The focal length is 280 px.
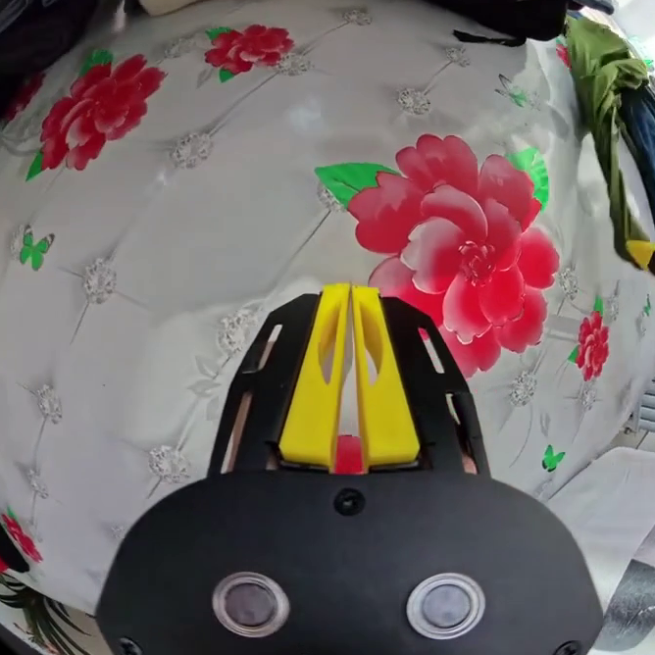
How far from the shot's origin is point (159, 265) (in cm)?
15.0

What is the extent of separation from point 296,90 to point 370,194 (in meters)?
0.10

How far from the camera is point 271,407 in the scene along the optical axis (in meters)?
0.07

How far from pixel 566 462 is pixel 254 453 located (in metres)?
0.31

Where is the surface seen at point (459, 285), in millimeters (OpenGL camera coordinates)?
(90, 27, -172)

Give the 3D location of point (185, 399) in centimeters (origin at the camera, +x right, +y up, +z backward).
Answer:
(-8.6, -4.5, -15.6)

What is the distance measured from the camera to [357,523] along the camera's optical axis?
47 millimetres

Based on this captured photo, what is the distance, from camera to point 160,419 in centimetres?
15.5

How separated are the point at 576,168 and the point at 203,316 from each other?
1.261 feet

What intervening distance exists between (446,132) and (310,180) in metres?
0.12

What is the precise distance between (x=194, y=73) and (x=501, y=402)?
35.6cm

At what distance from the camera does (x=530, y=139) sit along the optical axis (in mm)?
178

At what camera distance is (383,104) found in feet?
0.53

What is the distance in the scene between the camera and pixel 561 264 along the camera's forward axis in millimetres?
185

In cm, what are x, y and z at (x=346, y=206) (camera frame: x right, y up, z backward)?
(1.1, 7.6, -16.1)

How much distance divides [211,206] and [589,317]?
0.34 m

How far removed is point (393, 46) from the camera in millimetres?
160

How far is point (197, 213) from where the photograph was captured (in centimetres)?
15.2
